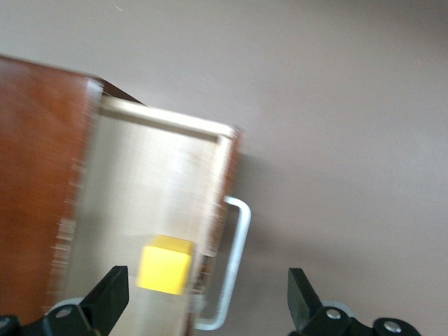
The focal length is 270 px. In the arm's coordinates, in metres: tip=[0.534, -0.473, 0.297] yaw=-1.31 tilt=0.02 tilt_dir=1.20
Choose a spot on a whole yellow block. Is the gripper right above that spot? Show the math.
Whole yellow block: at (166, 264)
Where the gripper would land: (218, 218)
Gap right in the image: about -0.060 m
Gap up in the image: about -0.052 m
Image right, in the arm's axes = (cos(yaw), sin(yaw)) = (cos(-1.31), sin(-1.31)) = (0.258, -0.966)
Image up, in the arm's axes = (-sin(yaw), cos(yaw)) = (0.966, 0.258)
Move = gap right * image right + gap up * image up = -0.060 * (0.258, -0.966) + (-0.052) * (0.966, 0.258) = (-0.066, 0.045) m
Target = tip + move = (0.534, -0.473) + (-0.066, 0.045) = (0.468, -0.428) m
Length of the move = sqrt((-0.066)^2 + 0.045^2) = 0.080 m
Lined up (within 0.02 m)? 0.080 >= 0.02, so no
